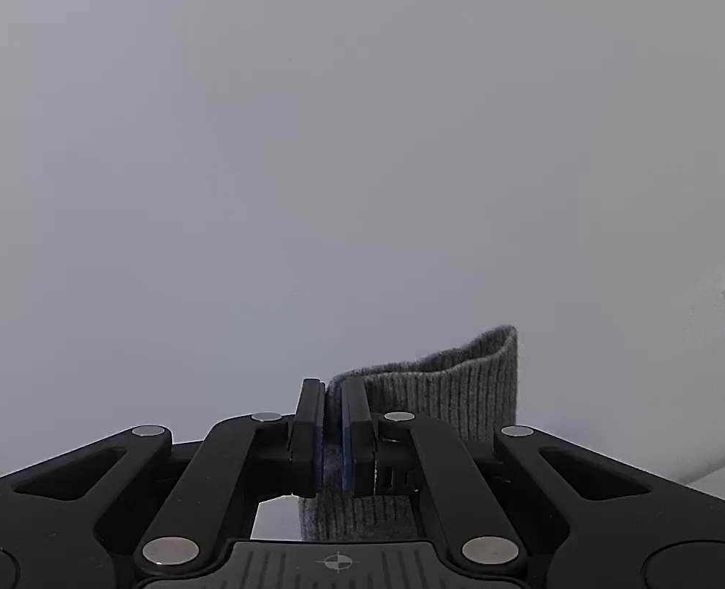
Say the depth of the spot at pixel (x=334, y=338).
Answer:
~15.5 in
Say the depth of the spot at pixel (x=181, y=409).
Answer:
~19.2 in
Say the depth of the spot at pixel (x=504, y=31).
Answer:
~10.3 in
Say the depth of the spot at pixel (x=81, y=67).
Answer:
~13.5 in
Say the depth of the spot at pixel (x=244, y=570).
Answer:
~2.2 in
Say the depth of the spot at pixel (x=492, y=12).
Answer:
~10.2 in
